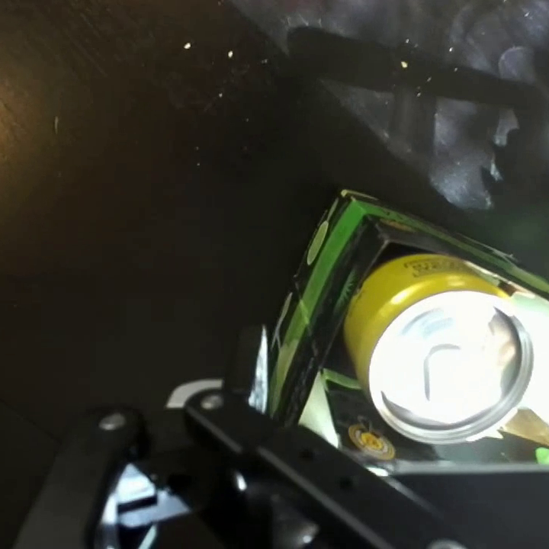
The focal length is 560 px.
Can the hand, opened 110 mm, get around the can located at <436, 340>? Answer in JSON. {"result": true}
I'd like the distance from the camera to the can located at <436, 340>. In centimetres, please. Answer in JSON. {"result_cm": 17.3}
